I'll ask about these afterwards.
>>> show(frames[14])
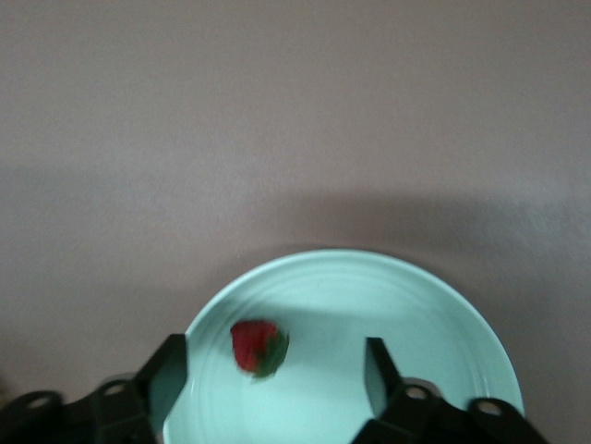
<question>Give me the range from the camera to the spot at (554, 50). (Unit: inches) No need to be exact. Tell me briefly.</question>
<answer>8 inches, roughly.</answer>
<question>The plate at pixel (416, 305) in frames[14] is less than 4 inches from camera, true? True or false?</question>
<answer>false</answer>
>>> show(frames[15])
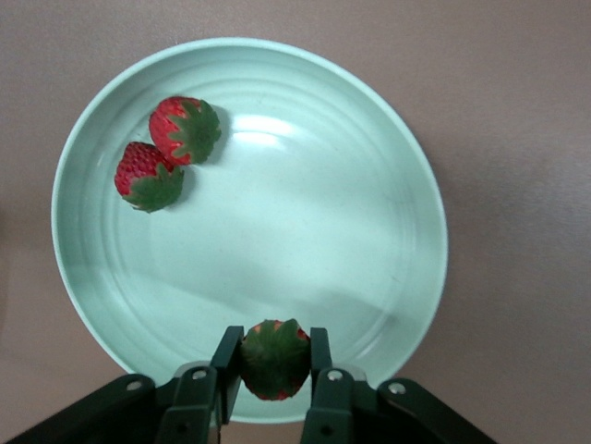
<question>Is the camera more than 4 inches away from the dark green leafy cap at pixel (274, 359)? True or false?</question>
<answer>true</answer>
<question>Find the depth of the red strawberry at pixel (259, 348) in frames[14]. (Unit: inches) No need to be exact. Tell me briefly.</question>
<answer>Its depth is about 8 inches.</answer>
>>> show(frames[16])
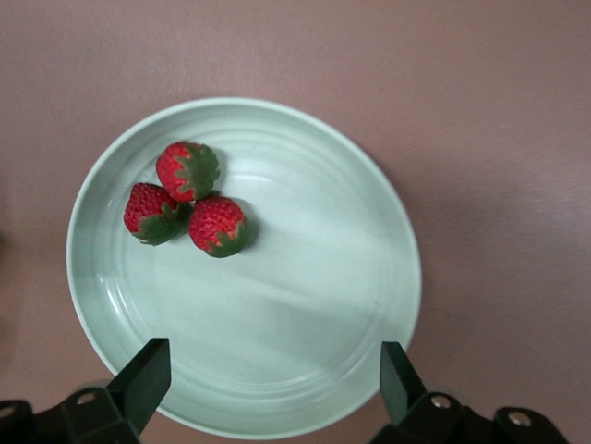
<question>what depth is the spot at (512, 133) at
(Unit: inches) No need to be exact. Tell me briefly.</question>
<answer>Close to 7 inches.</answer>
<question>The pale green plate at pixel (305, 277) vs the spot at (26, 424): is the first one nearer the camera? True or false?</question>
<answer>false</answer>
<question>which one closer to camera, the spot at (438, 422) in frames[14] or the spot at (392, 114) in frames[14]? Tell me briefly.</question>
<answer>That's the spot at (438, 422) in frames[14].</answer>
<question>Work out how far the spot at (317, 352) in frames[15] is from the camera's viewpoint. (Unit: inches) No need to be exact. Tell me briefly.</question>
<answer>Its depth is about 5 inches.</answer>
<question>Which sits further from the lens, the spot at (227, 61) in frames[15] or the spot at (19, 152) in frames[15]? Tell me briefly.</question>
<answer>the spot at (19, 152) in frames[15]</answer>
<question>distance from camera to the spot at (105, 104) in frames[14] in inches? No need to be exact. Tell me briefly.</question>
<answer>The spot at (105, 104) in frames[14] sits about 9 inches away.</answer>
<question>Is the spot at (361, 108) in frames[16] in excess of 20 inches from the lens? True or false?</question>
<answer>false</answer>
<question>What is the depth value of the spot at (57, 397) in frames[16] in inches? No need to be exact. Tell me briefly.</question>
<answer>10 inches or so.</answer>
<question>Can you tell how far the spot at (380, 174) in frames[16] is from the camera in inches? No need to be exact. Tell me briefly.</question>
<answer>The camera is 7 inches from the spot at (380, 174) in frames[16].</answer>
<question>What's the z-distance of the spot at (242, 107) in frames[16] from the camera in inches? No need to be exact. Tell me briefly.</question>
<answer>7 inches, roughly.</answer>
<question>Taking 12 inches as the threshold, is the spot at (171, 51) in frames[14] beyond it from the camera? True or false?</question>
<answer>false</answer>
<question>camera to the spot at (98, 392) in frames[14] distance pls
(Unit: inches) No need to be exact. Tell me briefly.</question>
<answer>I'd say 4 inches.</answer>
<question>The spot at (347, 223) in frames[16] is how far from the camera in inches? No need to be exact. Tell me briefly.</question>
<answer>About 8 inches.</answer>
